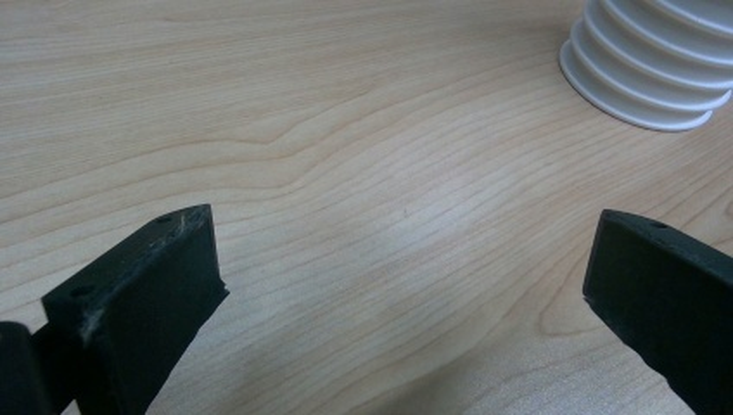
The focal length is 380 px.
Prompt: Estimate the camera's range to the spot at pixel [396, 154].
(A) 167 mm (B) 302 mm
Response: (A) 167 mm

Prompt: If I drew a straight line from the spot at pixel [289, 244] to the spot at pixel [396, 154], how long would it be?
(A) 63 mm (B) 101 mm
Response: (A) 63 mm

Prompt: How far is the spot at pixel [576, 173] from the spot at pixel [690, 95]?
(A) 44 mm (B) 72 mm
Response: (B) 72 mm

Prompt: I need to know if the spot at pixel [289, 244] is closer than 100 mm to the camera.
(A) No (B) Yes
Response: (A) No

